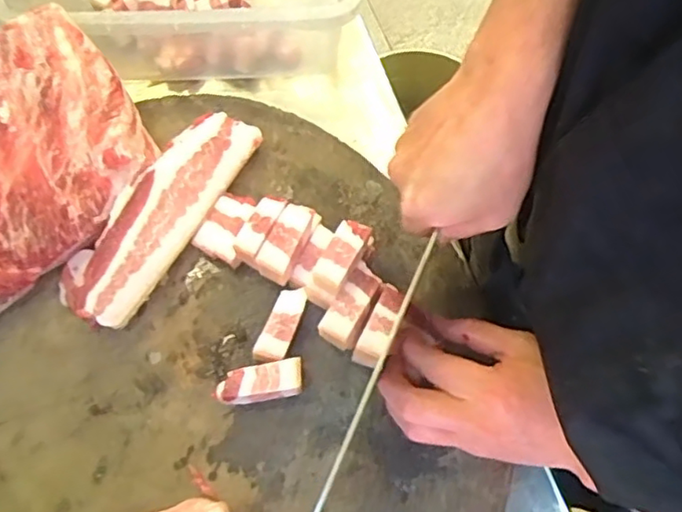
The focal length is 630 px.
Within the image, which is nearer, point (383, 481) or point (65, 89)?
point (383, 481)

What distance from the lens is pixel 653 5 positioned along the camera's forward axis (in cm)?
24.6

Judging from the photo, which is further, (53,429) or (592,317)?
(53,429)

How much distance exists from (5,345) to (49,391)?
0.052 metres

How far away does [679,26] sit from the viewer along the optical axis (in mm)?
235

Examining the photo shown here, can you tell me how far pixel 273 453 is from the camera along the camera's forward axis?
43.0 centimetres

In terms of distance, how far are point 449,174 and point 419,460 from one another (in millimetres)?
198

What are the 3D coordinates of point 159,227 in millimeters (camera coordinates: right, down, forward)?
(-133, -21, 462)

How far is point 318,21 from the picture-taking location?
1.749 ft

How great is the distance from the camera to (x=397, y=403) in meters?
0.371

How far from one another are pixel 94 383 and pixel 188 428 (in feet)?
0.252

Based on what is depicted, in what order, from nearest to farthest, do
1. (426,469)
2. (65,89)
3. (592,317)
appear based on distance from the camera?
(592,317) → (426,469) → (65,89)

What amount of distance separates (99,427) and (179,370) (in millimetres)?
66

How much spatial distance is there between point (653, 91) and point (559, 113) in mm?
59

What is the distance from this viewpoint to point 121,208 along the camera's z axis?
0.464 metres

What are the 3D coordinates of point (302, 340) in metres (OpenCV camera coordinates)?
(-0.027, 0.061, 0.453)

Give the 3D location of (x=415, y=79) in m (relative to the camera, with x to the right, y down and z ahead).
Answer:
(0.146, -0.348, 1.243)

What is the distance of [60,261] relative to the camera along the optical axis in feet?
1.515

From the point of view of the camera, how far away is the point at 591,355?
310mm

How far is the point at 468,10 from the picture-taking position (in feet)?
5.684

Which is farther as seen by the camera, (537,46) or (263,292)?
(263,292)

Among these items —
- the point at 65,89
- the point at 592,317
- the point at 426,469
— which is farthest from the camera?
the point at 65,89

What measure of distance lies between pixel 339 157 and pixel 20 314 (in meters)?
0.272
